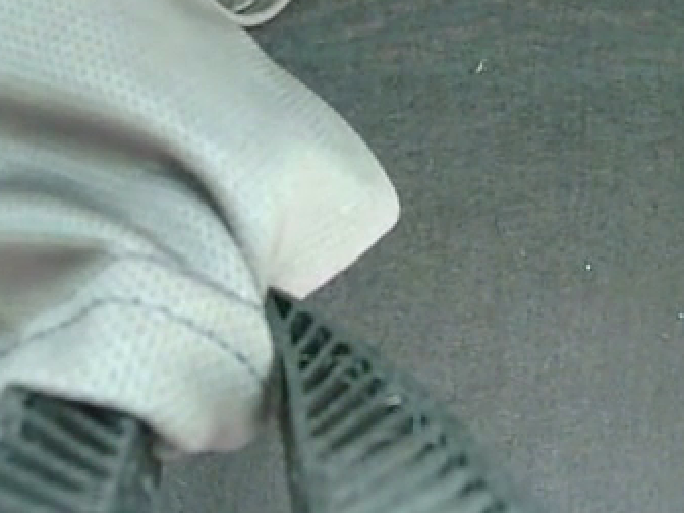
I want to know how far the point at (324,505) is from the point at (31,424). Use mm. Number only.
32
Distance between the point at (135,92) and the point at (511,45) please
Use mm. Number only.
162
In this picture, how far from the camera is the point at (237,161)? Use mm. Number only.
115
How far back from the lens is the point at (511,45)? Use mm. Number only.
251
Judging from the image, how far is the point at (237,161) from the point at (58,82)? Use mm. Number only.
24
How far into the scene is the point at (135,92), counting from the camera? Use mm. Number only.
111
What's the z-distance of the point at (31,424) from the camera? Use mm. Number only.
97
